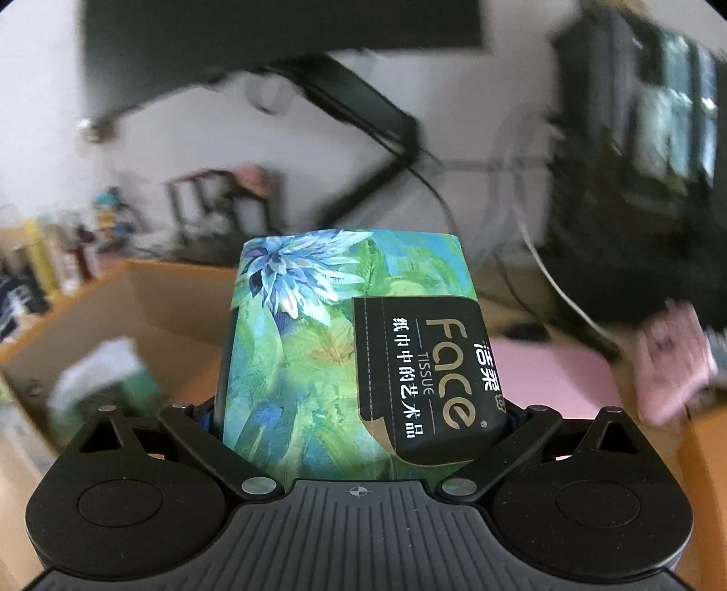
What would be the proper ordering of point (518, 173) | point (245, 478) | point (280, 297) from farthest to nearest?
point (518, 173)
point (280, 297)
point (245, 478)

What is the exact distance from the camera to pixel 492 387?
95 millimetres

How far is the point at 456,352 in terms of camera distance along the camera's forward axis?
100 millimetres

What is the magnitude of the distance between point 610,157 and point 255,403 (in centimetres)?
41.6

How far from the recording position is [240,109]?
1.666 ft

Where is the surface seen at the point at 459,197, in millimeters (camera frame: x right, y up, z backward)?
(167, 176, -525)

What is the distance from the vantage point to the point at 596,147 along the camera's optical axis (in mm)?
281

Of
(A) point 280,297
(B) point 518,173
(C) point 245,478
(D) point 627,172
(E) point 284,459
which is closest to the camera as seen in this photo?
(C) point 245,478

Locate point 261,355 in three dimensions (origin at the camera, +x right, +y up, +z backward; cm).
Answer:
(-2.8, -1.5, -9.7)

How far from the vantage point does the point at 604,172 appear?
29.2 centimetres

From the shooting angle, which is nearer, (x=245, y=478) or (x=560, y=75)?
(x=245, y=478)

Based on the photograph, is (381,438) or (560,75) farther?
(560,75)

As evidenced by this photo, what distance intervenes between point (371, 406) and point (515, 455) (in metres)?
0.041

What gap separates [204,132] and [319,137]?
0.234 m

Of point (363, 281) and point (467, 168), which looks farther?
point (467, 168)

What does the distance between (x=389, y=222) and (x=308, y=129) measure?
8.22 inches

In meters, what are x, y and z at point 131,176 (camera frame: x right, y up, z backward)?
(-0.529, 0.300, -0.631)

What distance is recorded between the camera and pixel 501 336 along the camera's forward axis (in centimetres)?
31.3

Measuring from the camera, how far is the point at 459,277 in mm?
115

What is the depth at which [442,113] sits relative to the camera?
1.489ft

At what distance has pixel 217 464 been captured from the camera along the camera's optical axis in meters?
0.062

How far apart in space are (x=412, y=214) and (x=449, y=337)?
1.551 feet

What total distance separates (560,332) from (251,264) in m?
0.319
